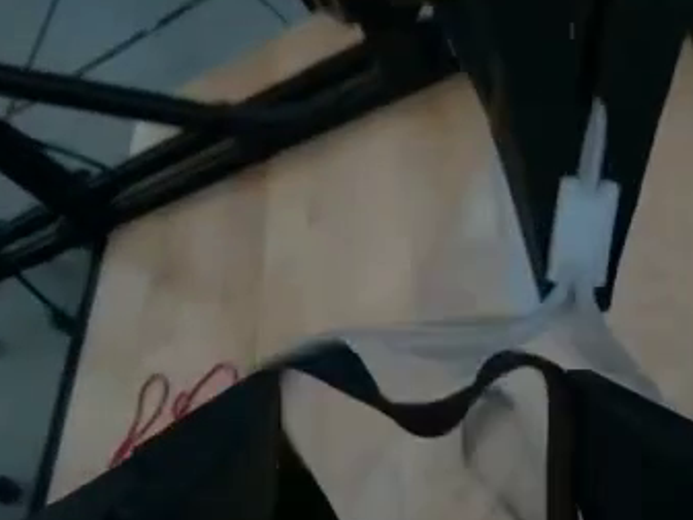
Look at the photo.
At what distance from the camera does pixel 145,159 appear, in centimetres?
Around 68.7 centimetres.

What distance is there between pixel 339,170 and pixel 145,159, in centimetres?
Around 24.0 centimetres.

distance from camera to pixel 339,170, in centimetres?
Around 55.7 centimetres.

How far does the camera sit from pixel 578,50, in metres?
Around 0.108 metres.

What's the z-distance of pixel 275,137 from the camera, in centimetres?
Around 59.8 centimetres.

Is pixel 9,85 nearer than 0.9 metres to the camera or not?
Yep.

